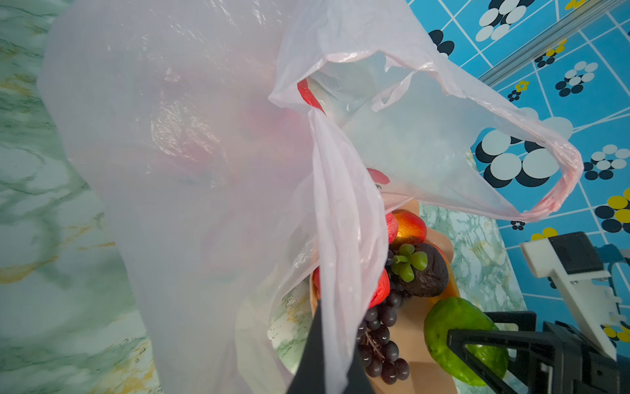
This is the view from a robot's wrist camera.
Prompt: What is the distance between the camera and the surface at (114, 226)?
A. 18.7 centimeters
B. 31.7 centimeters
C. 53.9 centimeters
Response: A. 18.7 centimeters

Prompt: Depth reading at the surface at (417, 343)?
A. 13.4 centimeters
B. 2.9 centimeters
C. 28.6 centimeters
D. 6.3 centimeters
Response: C. 28.6 centimeters

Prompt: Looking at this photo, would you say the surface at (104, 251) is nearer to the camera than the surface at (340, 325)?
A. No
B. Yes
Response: A. No

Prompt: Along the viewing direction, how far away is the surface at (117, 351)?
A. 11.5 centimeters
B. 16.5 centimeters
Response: B. 16.5 centimeters

